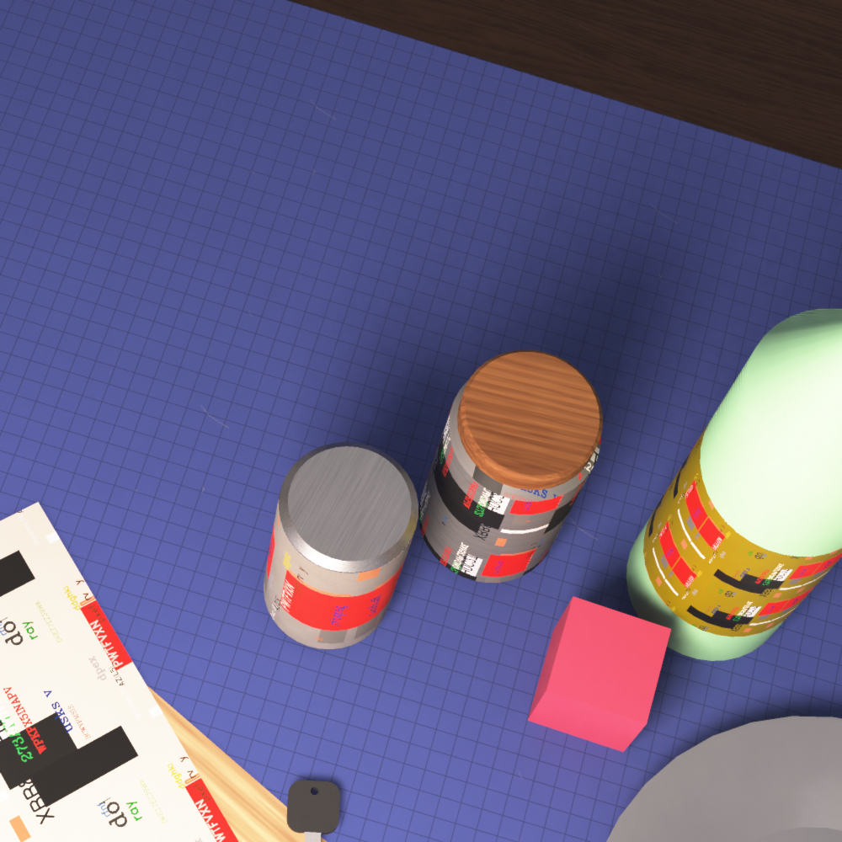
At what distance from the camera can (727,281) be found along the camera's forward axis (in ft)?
3.87

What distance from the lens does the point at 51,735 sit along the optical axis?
1017 mm

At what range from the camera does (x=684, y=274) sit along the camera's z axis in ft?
3.86

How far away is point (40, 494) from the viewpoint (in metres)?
1.07

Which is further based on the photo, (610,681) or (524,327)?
(524,327)

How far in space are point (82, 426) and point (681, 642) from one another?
335mm

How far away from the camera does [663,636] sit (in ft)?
3.37

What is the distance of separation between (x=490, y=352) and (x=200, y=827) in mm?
309

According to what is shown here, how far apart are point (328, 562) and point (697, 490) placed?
0.17 metres

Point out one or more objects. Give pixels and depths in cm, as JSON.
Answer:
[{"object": "block", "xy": [599, 674], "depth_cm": 101.4}, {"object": "can", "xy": [338, 544], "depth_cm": 94.9}]

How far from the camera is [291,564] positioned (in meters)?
0.97

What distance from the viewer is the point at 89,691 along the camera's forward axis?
1028mm

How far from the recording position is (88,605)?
1.05m

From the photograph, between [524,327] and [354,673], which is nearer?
[354,673]

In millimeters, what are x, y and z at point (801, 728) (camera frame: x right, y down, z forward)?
(195, 158, 1051)

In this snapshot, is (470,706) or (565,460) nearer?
(565,460)

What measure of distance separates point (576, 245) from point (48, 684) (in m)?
0.39

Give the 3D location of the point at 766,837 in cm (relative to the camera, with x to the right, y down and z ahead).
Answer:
(17.5, 21.1, 103.9)
